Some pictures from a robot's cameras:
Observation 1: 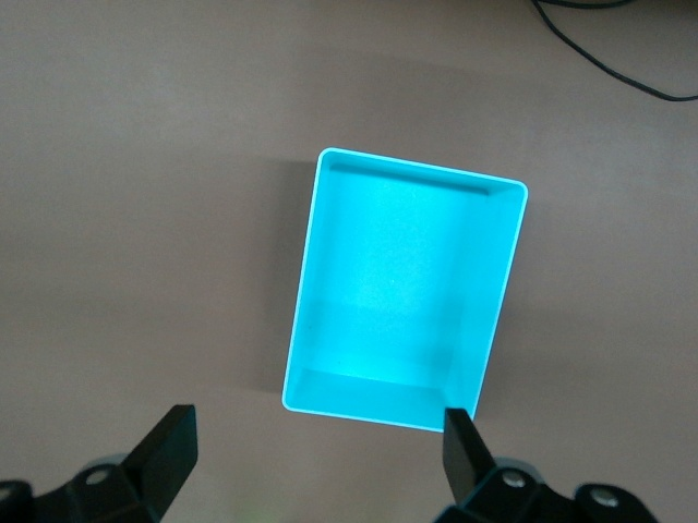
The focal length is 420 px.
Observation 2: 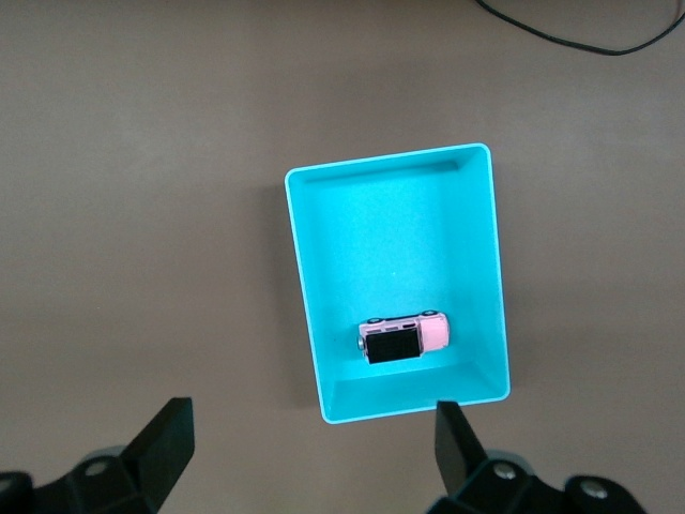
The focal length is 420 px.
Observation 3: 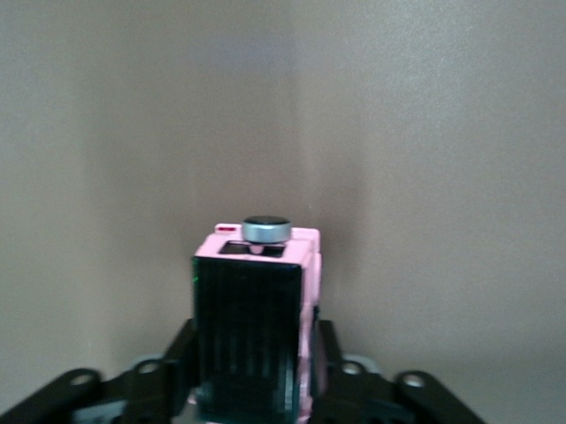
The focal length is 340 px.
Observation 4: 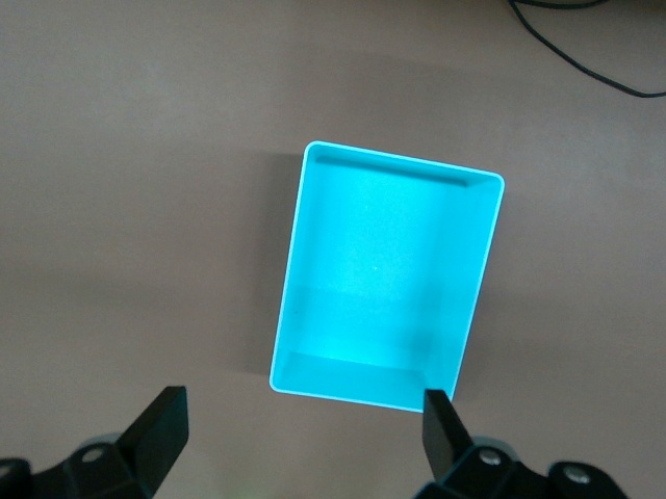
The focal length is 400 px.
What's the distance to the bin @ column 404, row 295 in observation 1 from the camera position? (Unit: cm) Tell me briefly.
About 59.2cm.

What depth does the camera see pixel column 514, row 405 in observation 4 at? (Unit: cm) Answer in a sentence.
The camera is 63.1cm from pixel column 514, row 405 in observation 4.

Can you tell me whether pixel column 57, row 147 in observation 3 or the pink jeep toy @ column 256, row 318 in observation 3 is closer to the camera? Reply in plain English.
The pink jeep toy @ column 256, row 318 in observation 3, by the look of it.

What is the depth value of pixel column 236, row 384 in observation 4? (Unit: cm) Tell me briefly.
62.0cm or so.

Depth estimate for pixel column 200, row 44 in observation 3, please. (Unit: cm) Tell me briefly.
Roughly 16.2cm.

